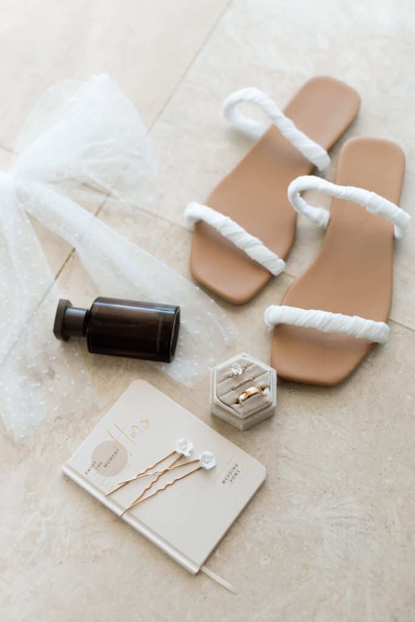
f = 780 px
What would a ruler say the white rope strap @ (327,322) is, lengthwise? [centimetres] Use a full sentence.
Measured along its longest side, the white rope strap @ (327,322) is about 10.6 centimetres.
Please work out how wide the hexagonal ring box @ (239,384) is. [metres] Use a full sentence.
The real width of the hexagonal ring box @ (239,384) is roughly 0.054 metres.
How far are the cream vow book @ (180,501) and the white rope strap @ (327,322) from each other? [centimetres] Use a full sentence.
The estimated distance from the white rope strap @ (327,322) to the cream vow book @ (180,501) is 19.1 centimetres.
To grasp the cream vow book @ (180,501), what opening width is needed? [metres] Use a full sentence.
The breadth of the cream vow book @ (180,501) is about 0.102 metres.
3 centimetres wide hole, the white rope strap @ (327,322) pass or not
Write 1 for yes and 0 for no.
1
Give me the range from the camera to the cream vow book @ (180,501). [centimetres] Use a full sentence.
In this image, the depth of the cream vow book @ (180,501) is roughly 63.1 centimetres.
